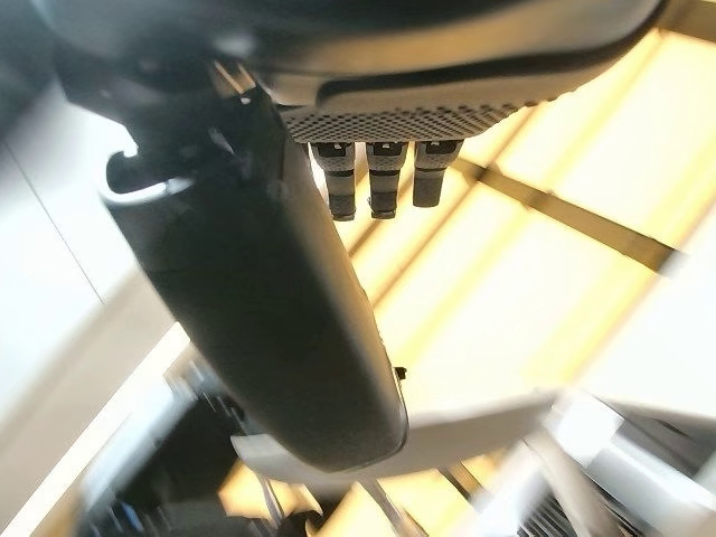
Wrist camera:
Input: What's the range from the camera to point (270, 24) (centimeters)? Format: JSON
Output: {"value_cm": 4.1}
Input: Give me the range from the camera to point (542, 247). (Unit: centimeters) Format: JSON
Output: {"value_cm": 89.7}
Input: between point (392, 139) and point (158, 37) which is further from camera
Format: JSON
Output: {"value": "point (392, 139)"}
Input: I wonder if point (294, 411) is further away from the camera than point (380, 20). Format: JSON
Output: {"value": true}
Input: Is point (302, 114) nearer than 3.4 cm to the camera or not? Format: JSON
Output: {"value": false}
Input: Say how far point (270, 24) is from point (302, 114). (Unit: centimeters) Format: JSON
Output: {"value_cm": 2.4}
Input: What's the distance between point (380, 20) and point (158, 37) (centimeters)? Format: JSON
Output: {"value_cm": 2.8}
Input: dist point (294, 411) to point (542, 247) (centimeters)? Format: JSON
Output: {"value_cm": 97.6}
